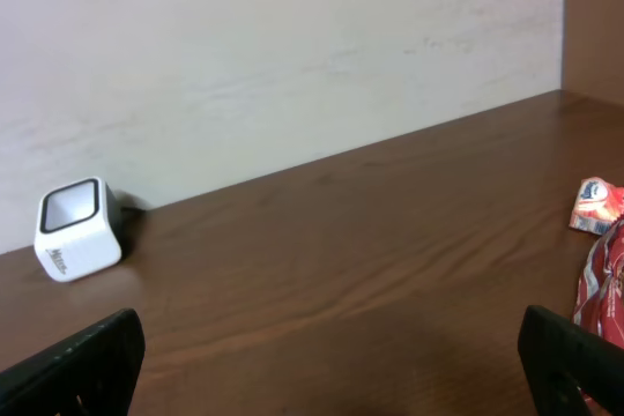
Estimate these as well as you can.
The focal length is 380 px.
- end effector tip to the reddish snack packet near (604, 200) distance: 33.0 centimetres
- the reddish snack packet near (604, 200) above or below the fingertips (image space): above
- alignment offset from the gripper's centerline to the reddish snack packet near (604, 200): right 23.8 centimetres, then down 5.6 centimetres
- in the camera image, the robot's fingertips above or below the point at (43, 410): above
